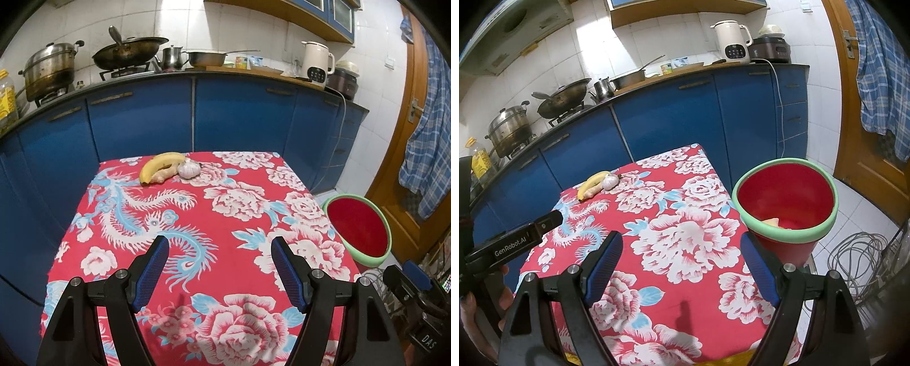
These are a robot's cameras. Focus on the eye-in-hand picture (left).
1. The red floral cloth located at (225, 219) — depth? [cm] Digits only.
31.8
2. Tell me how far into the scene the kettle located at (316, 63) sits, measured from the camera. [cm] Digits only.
66.8
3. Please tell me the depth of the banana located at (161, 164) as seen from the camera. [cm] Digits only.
42.0
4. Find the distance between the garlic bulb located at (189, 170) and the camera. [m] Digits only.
0.393
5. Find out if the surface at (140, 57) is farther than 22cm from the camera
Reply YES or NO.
YES.
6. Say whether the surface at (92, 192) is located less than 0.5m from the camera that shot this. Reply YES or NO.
YES.
